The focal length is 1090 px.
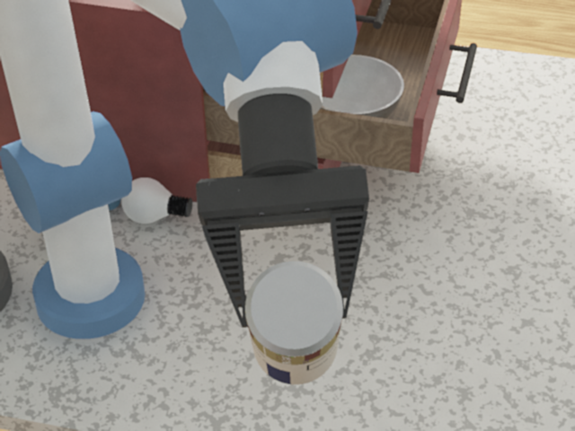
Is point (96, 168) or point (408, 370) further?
point (408, 370)

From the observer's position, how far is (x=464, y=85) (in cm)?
136.5

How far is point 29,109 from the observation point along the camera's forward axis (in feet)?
3.523

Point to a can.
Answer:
(294,321)

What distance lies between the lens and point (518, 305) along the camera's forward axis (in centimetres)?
128.5

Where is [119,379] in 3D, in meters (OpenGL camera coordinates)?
(-0.187, -0.182, -1.210)

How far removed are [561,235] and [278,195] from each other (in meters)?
0.666

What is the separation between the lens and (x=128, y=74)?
1315 mm

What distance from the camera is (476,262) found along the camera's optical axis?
1.339 metres

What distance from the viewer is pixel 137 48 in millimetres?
1285

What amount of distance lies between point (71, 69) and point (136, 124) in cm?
30.2

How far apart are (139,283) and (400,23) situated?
55.9 centimetres

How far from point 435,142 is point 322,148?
24.9 centimetres

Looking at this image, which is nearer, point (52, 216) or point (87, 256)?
point (52, 216)

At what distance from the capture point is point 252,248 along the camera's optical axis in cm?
136.3

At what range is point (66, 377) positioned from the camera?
3.980ft

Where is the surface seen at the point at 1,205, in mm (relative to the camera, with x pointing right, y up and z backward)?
(-374, 14, -1429)
